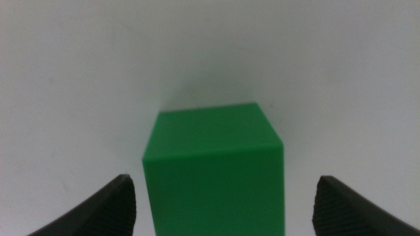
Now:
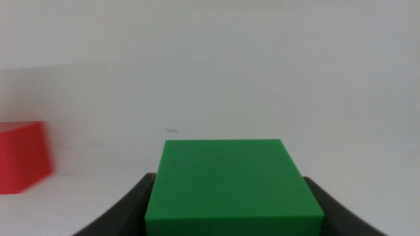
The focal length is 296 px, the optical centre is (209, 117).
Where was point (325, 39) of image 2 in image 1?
out of view
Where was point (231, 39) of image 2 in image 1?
out of view
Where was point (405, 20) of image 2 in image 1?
out of view
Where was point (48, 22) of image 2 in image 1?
out of view
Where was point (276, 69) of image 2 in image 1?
out of view
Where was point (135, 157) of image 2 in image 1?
out of view
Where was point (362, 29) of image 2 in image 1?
out of view
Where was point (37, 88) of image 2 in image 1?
out of view
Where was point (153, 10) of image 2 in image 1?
out of view
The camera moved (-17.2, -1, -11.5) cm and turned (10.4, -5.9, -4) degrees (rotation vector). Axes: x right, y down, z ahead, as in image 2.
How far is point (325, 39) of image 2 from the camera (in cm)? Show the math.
Same point in image 1: out of view, so can't triangulate
Depth by eye ≈ 25.6 cm
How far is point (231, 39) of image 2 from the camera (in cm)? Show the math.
Same point in image 1: out of view, so can't triangulate
Depth by eye ≈ 26.0 cm
